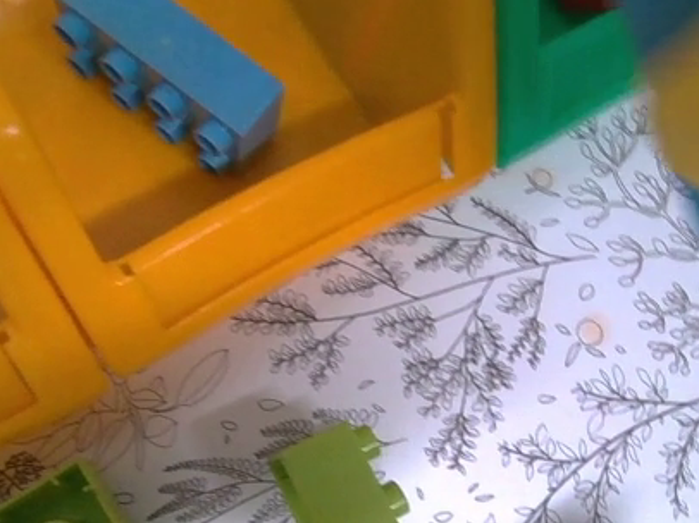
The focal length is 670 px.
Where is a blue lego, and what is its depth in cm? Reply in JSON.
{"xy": [128, 35], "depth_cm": 17.5}
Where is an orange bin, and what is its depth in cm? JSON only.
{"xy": [369, 18], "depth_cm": 18.8}
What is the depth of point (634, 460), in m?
0.211
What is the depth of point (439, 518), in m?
0.196
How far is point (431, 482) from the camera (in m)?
0.198
